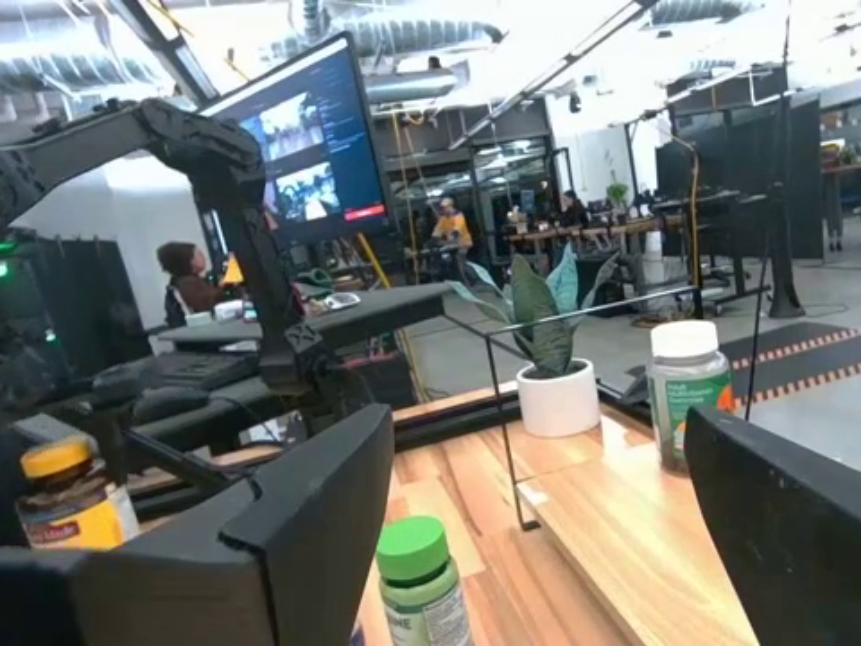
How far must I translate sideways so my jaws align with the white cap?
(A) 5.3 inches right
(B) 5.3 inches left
A
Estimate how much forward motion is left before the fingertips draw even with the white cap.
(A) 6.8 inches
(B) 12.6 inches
B
